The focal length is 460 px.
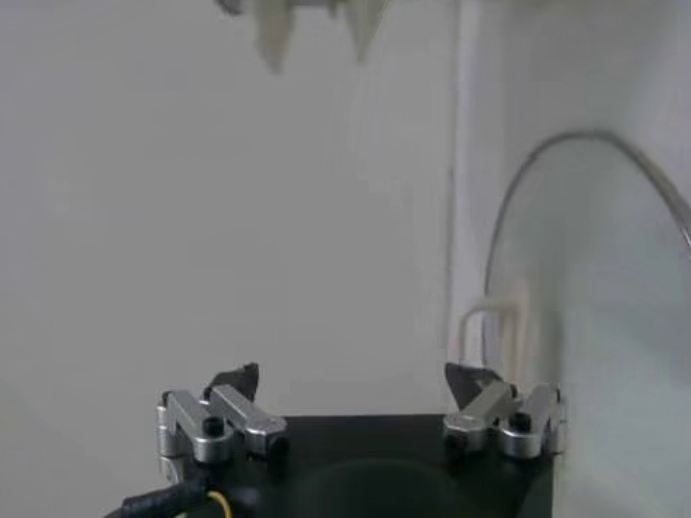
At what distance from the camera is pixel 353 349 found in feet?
2.050

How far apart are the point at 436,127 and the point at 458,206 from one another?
0.346 ft

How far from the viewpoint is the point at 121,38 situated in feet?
1.871

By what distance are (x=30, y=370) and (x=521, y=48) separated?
712 millimetres

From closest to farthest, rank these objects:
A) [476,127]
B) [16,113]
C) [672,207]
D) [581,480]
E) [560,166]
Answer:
1. [672,207]
2. [581,480]
3. [560,166]
4. [476,127]
5. [16,113]

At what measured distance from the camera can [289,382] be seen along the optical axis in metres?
0.630

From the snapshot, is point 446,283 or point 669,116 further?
point 446,283

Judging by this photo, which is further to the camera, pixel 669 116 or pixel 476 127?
pixel 476 127

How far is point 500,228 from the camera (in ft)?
1.354

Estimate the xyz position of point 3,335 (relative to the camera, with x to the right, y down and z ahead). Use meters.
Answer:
(-0.475, 0.106, 0.617)

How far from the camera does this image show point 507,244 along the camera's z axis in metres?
0.398

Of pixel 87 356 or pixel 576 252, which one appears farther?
pixel 87 356

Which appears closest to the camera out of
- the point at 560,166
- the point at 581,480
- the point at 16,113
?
the point at 581,480

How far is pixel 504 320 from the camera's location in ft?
1.008

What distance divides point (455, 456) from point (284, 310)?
0.478m

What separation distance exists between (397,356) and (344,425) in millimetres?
466

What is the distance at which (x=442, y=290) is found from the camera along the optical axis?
615mm

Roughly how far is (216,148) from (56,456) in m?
0.496

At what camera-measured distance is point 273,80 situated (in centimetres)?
58.1

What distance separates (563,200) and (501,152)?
0.431 feet

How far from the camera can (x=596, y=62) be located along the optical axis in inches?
10.44

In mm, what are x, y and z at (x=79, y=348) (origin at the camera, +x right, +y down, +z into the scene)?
(-368, 124, 621)

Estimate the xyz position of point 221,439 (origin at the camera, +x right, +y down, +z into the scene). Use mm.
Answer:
(-42, 61, 153)
